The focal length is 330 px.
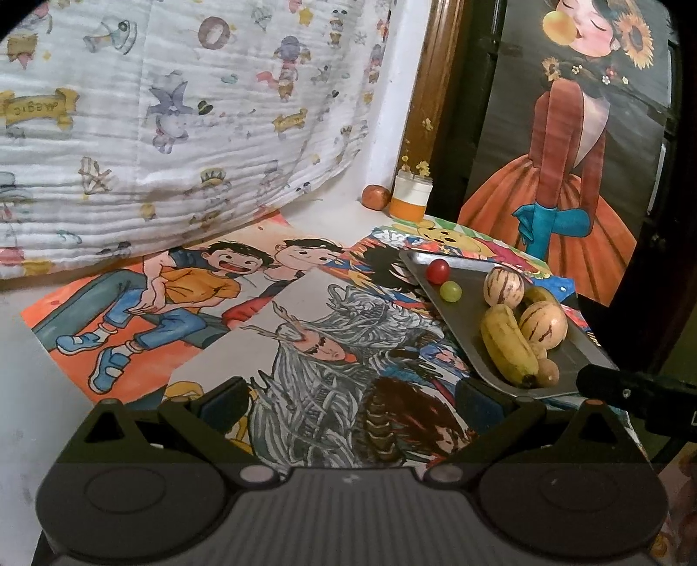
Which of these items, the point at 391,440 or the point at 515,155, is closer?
the point at 391,440

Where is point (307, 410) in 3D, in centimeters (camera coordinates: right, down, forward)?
(-2.4, 6.0, 17.1)

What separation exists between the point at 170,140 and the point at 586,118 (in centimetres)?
103.3

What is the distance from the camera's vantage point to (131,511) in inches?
1.53

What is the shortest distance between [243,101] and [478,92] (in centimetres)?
80.4

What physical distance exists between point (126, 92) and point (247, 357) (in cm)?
22.5

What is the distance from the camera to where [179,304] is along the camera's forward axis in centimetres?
23.7

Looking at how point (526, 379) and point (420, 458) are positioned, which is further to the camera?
point (526, 379)

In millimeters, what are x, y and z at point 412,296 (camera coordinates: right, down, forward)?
(68, -6, 354)

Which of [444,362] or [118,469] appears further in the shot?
[444,362]

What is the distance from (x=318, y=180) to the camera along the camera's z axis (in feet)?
1.636

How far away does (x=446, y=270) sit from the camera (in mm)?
390

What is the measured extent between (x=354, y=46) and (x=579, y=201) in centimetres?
76.5

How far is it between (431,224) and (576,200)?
1.660ft

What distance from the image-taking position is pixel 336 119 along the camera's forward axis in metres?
0.479

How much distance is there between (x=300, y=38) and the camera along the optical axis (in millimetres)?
293

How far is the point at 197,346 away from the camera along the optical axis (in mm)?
197

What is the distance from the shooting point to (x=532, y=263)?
0.641 meters

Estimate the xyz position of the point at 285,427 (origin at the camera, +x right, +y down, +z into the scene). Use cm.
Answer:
(-3.3, 6.4, 15.5)

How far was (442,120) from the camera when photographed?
69.9 centimetres

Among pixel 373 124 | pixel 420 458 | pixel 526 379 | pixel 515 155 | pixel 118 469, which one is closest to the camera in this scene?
pixel 118 469

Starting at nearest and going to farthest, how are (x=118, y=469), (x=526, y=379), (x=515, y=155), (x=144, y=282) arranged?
(x=118, y=469)
(x=526, y=379)
(x=144, y=282)
(x=515, y=155)

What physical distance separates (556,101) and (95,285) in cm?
110.5
